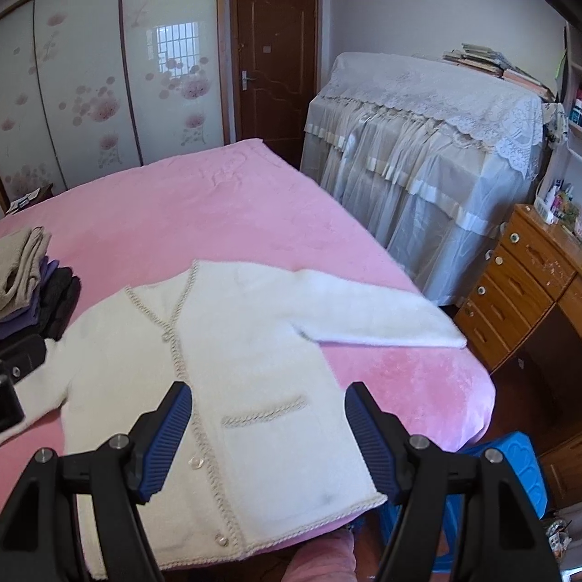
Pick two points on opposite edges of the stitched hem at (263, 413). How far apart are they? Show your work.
Actual span: about 14.8 cm
Edge pixels: (222, 425), (307, 401)
Span in the image = sqrt((307 - 222)^2 + (425 - 401)^2) = 88 px
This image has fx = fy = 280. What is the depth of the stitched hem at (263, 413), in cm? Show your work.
Distance = focal length * actual span / span in the image = 280 * 14.8 / 88 = 47.1 cm
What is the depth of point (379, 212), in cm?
127.9
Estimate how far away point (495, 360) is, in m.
0.928
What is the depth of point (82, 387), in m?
0.458
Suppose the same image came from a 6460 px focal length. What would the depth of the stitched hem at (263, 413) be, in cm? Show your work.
Distance = focal length * actual span / span in the image = 6460 * 14.8 / 88 = 1086.5 cm
